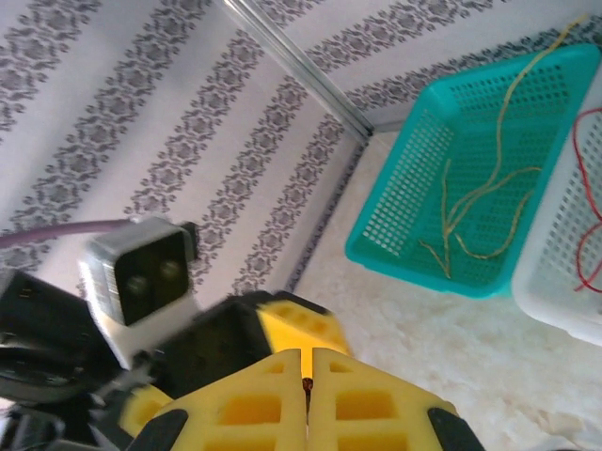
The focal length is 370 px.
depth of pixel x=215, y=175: 75.7 centimetres
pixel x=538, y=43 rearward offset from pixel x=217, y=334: 32.1 centimetres
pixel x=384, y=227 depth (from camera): 61.4 centimetres
